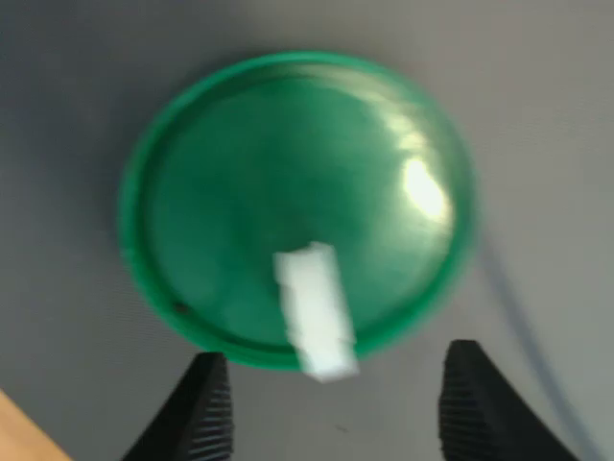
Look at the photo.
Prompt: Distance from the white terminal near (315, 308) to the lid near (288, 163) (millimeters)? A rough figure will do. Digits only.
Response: 40

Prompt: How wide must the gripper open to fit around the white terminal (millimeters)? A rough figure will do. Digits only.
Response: 18

